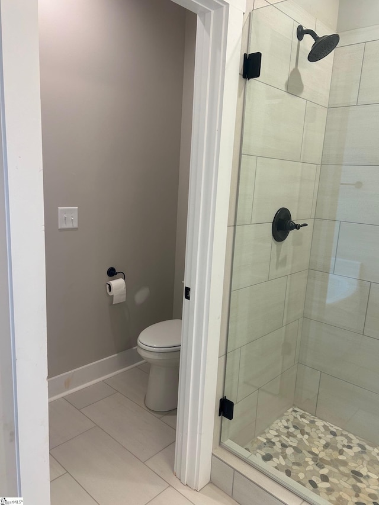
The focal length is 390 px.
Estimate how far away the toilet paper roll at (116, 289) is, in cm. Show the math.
Edges: (116, 278), (116, 304)
Real span ≈ 16.7 cm
Span in the image = 304 - 278 = 26 px
Distance from the camera = focal length * real span / span in the image = 390 * 16.7 / 26 = 250.5 cm
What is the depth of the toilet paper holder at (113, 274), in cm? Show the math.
Edges: (110, 267), (110, 291)
Real span ≈ 16.2 cm
Span in the image = 291 - 267 = 24 px
Distance from the camera = focal length * real span / span in the image = 390 * 16.2 / 24 = 263.2 cm
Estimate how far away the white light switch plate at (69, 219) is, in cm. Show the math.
Edges: (68, 207), (68, 229)
Real span ≈ 13.3 cm
Span in the image = 229 - 207 = 22 px
Distance from the camera = focal length * real span / span in the image = 390 * 13.3 / 22 = 235.8 cm
